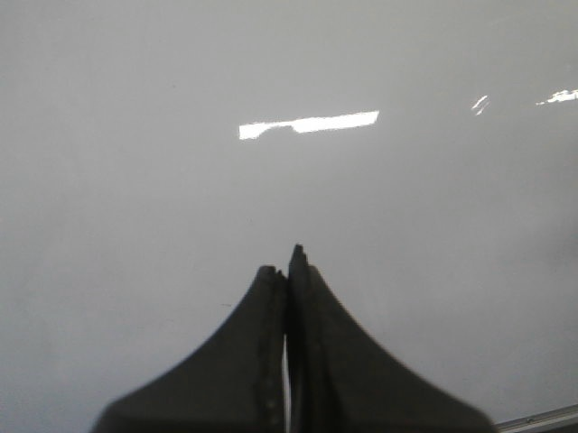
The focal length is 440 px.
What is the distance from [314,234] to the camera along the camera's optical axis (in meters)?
0.380

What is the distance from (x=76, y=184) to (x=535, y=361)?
0.435 meters

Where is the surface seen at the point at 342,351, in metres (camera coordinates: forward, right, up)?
(0.077, 0.009, -0.027)

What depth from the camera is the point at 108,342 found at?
1.173 ft

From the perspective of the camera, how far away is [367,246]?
15.28 inches

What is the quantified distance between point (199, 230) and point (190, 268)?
0.105 ft

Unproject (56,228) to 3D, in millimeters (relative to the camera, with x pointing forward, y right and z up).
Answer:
(346, -181, -25)

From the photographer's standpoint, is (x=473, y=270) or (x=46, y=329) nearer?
(x=46, y=329)

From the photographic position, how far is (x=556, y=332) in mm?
420

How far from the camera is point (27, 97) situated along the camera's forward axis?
0.338 m

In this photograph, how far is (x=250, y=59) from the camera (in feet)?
1.194

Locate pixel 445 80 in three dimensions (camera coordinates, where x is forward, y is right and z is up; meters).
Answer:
(0.390, 0.137, 0.102)

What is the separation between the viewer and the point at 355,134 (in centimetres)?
38.1

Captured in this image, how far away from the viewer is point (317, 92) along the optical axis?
374 millimetres

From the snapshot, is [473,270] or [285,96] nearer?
[285,96]

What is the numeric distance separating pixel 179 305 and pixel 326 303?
29.2 centimetres

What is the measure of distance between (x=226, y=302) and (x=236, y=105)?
165 mm

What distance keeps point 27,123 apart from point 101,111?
0.177ft

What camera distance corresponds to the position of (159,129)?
355 mm

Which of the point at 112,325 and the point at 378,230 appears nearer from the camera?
the point at 112,325

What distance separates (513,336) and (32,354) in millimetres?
414
